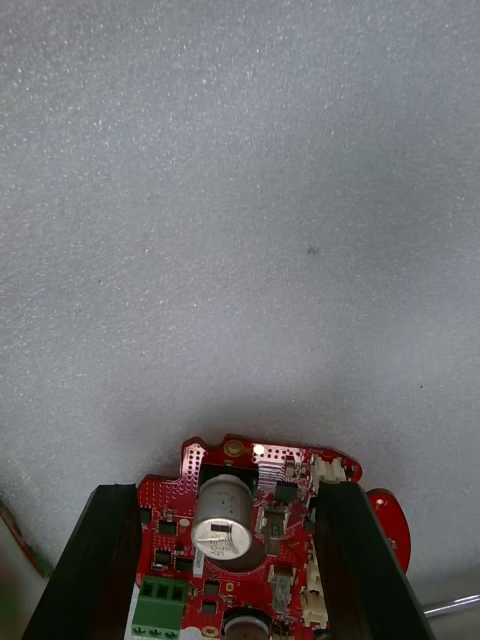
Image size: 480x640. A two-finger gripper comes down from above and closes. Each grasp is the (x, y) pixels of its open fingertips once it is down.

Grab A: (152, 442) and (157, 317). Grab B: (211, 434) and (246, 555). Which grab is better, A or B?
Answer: B

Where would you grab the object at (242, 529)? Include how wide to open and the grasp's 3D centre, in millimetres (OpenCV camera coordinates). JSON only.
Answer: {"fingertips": [[159, 492], [292, 506]], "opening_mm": 38, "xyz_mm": [-1, 54, 112]}

